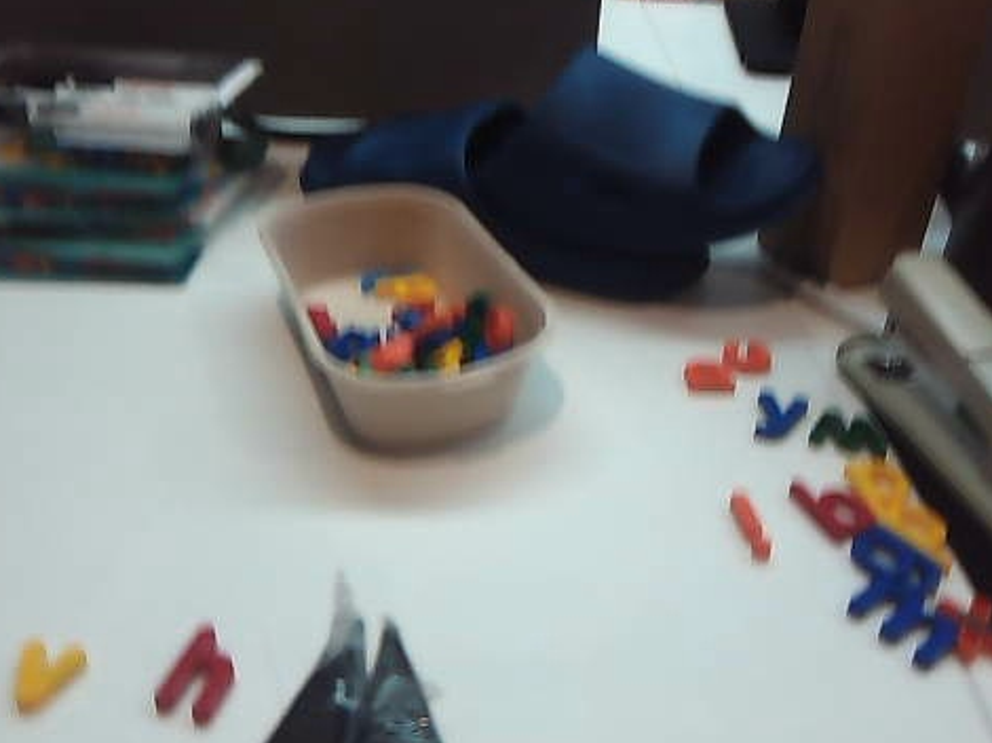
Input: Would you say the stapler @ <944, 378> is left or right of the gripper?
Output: Right, judging by the image.
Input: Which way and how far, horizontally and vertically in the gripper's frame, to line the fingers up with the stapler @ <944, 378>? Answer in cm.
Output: The gripper should go 21.5 centimetres to the right and 17.6 centimetres down.
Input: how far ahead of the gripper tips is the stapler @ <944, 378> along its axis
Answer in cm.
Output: 27.7 centimetres ahead.
